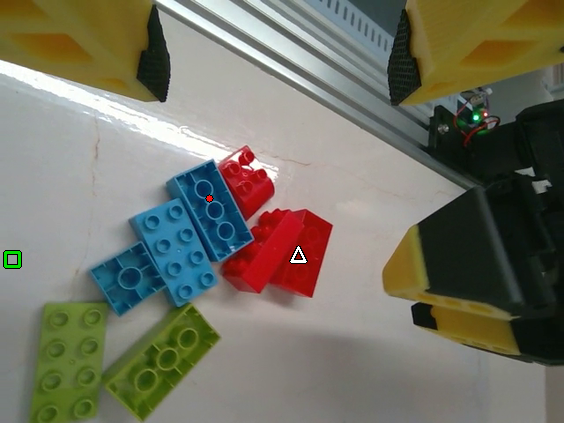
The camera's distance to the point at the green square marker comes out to 188 mm.
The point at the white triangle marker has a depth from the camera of 271 mm.
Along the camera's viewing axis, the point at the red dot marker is 238 mm out.
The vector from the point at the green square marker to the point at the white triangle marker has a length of 180 mm.
